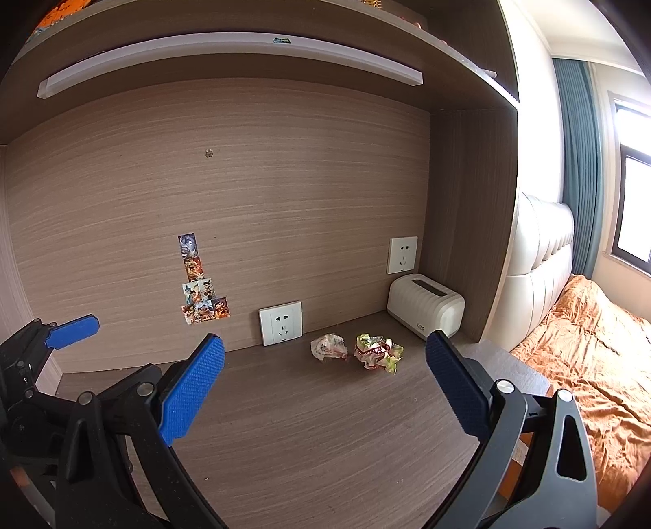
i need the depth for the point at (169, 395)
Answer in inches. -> About 2.5 inches.
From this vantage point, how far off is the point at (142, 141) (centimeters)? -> About 26.5 centimeters.
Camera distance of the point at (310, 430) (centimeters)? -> About 30.2 centimeters.
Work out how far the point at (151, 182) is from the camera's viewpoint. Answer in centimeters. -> About 29.6 centimeters.
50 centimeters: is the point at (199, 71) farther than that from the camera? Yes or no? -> No.
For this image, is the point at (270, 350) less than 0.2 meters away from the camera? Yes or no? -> No.
